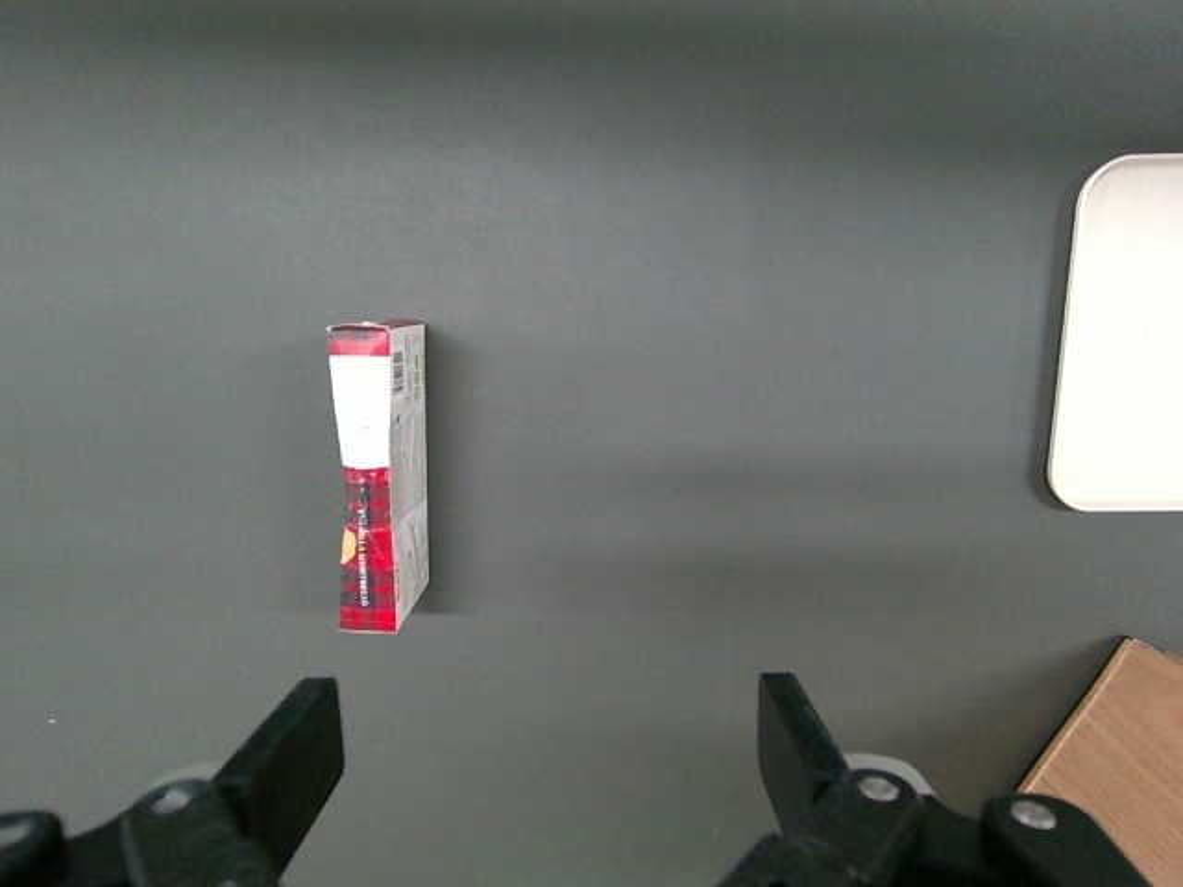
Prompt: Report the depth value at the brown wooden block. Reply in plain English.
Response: The depth of the brown wooden block is 54.0 centimeters.

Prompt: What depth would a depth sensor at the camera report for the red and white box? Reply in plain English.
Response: Along the camera's viewing axis, the red and white box is 42.8 centimeters out.

